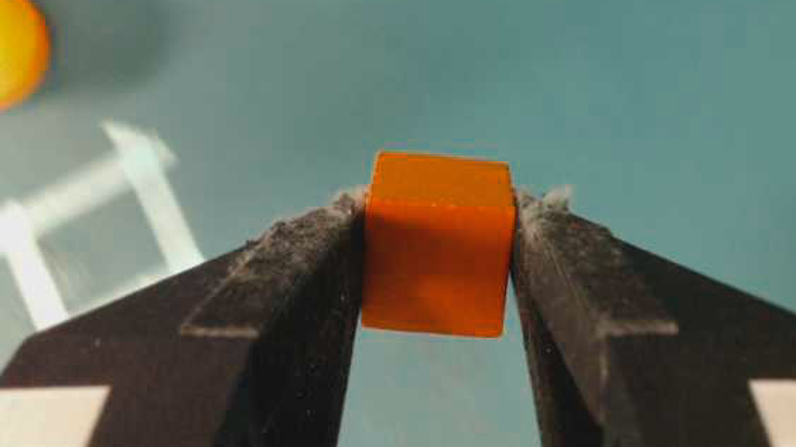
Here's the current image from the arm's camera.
**What's the distance from my viewpoint to the block? Use millimetres.**
141 mm

**How wide does the block measure? Use millimetres.**
23 mm

